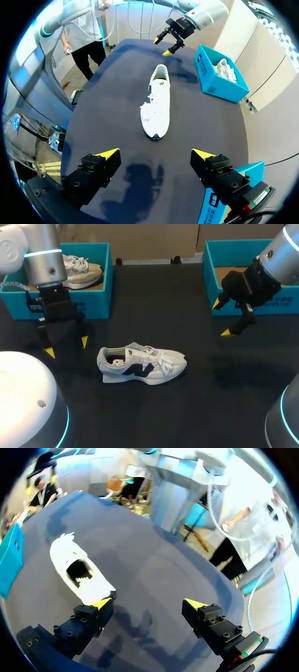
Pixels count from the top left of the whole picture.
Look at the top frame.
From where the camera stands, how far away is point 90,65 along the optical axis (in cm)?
158.2

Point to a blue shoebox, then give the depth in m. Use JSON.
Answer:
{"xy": [212, 84], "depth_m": 0.423}

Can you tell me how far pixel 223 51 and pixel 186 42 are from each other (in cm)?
76.7

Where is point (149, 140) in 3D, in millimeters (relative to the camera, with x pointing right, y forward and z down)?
(-25, 353, 93)

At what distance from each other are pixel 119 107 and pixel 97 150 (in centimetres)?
20.3

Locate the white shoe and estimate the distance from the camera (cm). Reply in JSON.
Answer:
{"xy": [156, 103], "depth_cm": 33.2}

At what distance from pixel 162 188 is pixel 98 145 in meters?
0.285

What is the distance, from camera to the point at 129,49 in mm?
611

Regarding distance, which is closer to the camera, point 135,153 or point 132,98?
point 135,153

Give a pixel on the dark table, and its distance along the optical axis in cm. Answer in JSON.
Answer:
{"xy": [103, 93], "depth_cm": 41.9}

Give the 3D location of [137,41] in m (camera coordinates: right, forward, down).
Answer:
(-0.159, 0.689, -0.652)

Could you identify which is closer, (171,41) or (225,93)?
(225,93)

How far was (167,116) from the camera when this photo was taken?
0.337 m

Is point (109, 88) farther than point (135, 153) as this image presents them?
Yes

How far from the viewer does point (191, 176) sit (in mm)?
305

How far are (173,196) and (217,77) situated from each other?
53.6 centimetres

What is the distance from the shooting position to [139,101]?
16.54 inches

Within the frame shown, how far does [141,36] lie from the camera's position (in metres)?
1.640

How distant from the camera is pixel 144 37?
5.415 feet

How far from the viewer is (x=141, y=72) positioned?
499 millimetres
